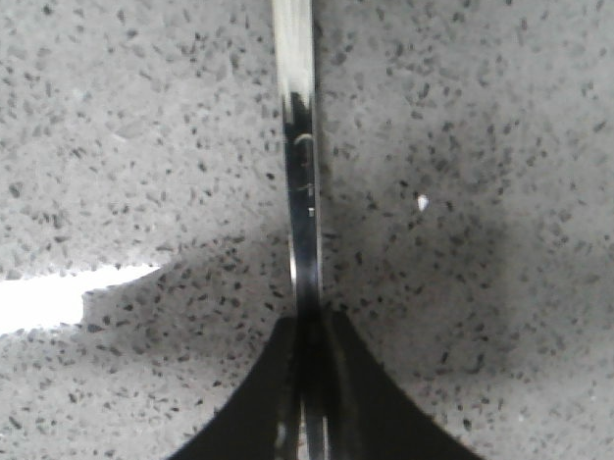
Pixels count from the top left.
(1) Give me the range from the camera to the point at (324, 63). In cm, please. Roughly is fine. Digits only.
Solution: 11
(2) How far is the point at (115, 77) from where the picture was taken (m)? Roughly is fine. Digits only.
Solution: 0.11
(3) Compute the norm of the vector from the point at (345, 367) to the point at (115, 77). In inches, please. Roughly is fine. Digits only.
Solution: 3
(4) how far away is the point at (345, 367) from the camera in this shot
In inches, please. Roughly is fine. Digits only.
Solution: 3
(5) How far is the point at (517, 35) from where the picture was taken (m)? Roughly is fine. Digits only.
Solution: 0.12
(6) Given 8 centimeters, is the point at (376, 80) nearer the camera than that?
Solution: no
